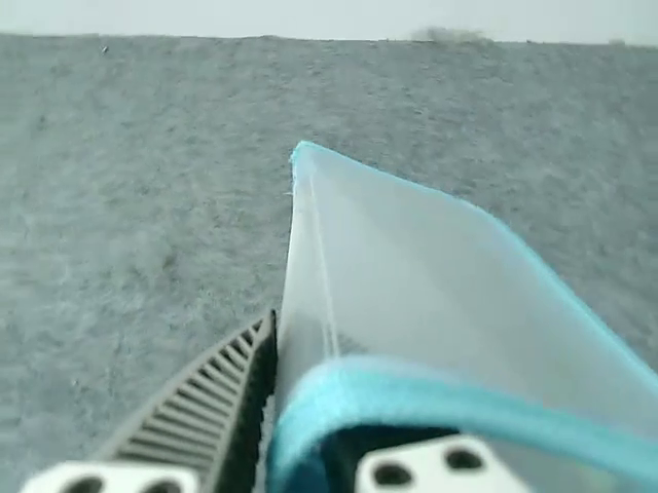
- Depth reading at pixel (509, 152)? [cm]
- ~33.7cm
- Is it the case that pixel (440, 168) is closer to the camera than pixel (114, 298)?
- No
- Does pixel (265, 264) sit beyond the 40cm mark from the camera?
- No
